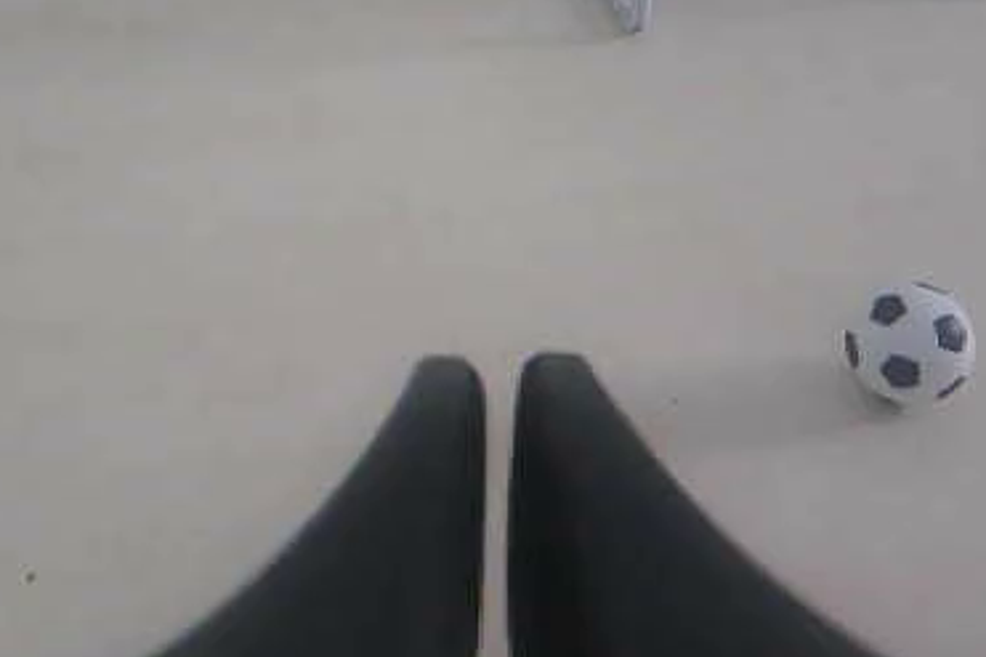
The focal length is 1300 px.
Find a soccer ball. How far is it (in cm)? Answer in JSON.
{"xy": [912, 344], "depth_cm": 36.4}
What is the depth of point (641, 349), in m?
0.404
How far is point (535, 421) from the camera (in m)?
0.102
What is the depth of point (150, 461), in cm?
36.4
